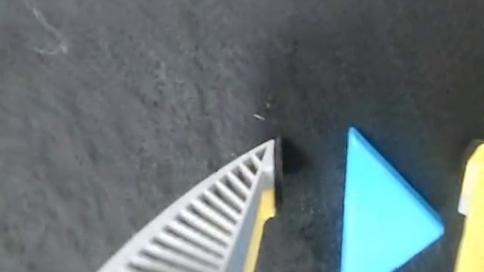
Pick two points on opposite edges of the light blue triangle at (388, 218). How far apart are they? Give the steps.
True size ≈ 2.3 cm
Opposite edges: (343, 216), (441, 221)
Size in pixels = √((441 - 343)² + (221 - 216)²) = 98 px
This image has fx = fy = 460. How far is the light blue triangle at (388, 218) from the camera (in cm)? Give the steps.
Distance from the camera = focal length · true size / size in pixels = 460 · 2.3 / 98 = 10.8 cm
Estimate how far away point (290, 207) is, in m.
0.12
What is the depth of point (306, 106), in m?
0.11
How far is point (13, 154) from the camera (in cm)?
11.3
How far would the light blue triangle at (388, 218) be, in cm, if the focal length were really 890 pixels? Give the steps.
Distance from the camera = focal length · true size / size in pixels = 890 · 2.3 / 98 = 20.9 cm
